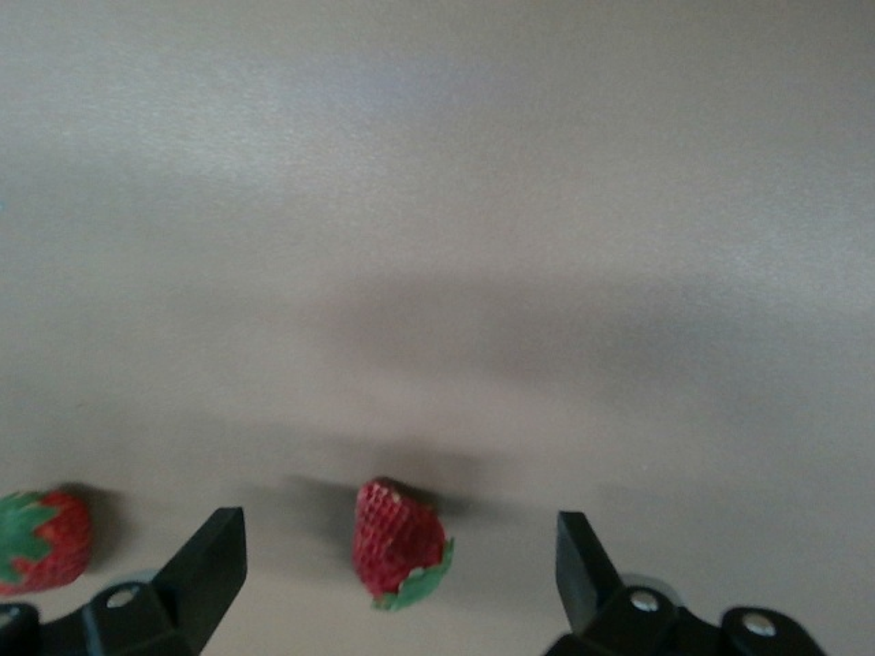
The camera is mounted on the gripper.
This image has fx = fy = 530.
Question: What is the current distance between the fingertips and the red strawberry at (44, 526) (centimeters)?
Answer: Around 11.0cm to the red strawberry at (44, 526).

